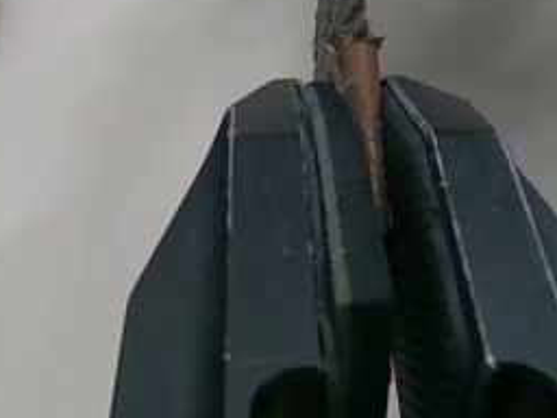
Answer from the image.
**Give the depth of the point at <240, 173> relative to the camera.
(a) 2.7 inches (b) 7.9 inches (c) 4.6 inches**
a

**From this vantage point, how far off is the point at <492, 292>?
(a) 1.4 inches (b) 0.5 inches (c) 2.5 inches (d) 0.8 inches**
c

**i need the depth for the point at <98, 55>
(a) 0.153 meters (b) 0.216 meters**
b

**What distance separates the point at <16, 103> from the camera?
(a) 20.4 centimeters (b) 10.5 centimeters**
a

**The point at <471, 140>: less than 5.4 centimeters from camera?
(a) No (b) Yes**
a

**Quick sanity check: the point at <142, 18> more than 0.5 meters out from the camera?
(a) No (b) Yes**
a

